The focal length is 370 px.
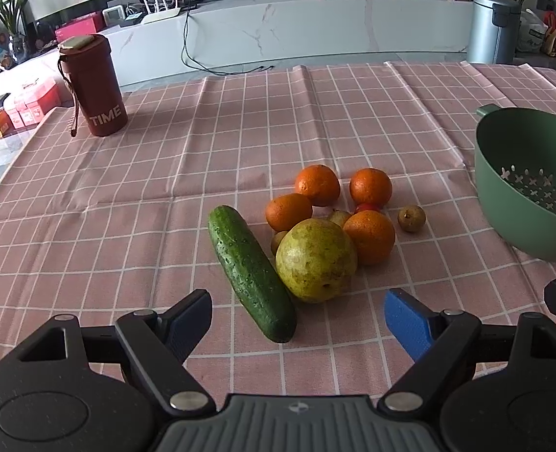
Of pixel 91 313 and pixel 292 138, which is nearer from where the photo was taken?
pixel 91 313

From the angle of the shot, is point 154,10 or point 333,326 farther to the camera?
point 154,10

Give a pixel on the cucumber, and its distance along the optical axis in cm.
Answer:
[252,273], 28.8 cm

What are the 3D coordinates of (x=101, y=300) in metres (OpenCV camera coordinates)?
(-0.173, 0.074, 0.324)

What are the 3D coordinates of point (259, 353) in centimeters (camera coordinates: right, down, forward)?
(-1.6, 10.1, 27.7)

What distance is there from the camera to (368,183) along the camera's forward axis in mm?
345

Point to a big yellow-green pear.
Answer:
[315,261]

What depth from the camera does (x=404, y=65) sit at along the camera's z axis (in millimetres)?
624

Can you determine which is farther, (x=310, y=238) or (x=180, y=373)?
(x=310, y=238)

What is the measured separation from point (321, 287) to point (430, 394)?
20.8cm

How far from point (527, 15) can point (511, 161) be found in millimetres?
2155

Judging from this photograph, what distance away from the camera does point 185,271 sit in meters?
0.341

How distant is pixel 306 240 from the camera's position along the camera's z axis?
0.273 metres

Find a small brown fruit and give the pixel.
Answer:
(412, 219)

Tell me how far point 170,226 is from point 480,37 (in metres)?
1.719

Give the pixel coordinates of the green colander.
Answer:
(555,195)

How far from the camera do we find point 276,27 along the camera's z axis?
63.05 inches

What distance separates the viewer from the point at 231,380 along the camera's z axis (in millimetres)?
264

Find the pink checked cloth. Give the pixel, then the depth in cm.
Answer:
[149, 185], 43.5 cm

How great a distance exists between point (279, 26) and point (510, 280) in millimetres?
1675

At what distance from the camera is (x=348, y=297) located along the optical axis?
0.995ft

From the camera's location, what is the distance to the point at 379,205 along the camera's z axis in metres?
0.353
